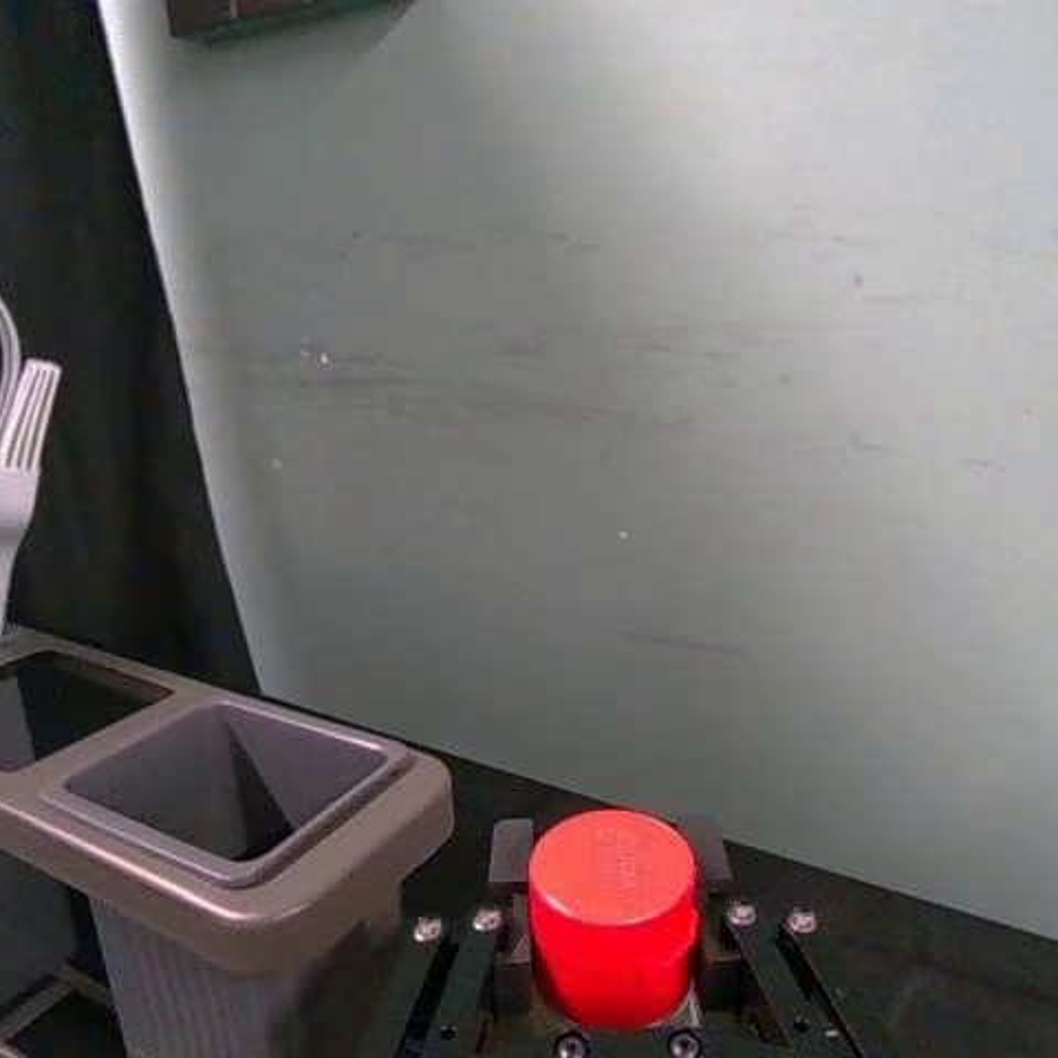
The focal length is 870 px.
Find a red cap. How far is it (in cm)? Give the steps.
Pixel: (613, 876)
Edge pixels: (532, 919), (697, 919)
Apparent size = 697 - 532 = 165 px
Actual size ≈ 2.5 cm
Distance = focal length × actual size / apparent size = 870 × 2.5 / 165 = 13.2 cm
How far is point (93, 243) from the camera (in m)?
0.82
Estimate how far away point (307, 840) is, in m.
0.17
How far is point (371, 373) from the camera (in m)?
0.82
